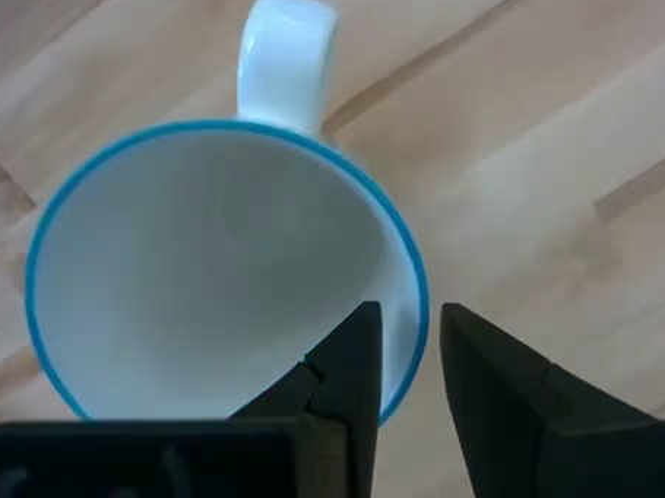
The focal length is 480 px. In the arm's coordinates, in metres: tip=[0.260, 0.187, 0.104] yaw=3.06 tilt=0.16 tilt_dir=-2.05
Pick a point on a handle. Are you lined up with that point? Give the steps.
Handle: pixel (285, 38)
Going straight down, the gripper lands at: (413, 322)
Error right in the picture ≈ -0.027 m
Error up in the picture ≈ 0.062 m
Picture right, in the arm's axes = (cos(yaw), sin(yaw)) = (cos(3.06), sin(3.06)) = (-0.997, 0.082)
Picture up, in the arm's axes = (-sin(yaw), cos(yaw)) = (-0.082, -0.997)
Move = error right × picture right + error up × picture up = -0.027 × (-0.997, 0.082) + 0.062 × (-0.082, -0.997) = (0.022, -0.064) m
Goal = tip + move = (0.260, 0.187) + (0.022, -0.064) = (0.282, 0.123) m
Length of the move = √(0.022² + (-0.064)²) = 0.068 m
Lined up (within 0.02 m)? 0.068 ≥ 0.02, so no
